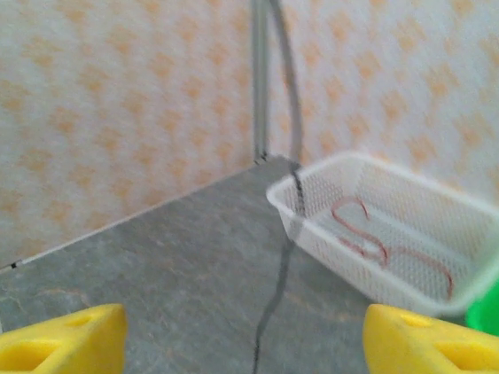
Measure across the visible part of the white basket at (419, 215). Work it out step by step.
Actual span ≈ 33.5 cm
Opposite edges: (305, 200), (496, 279)
Apparent span = √((496 - 305)² + (279 - 200)²) = 207 px
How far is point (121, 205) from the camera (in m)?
0.81
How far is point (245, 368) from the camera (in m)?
0.47
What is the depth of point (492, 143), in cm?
53.4
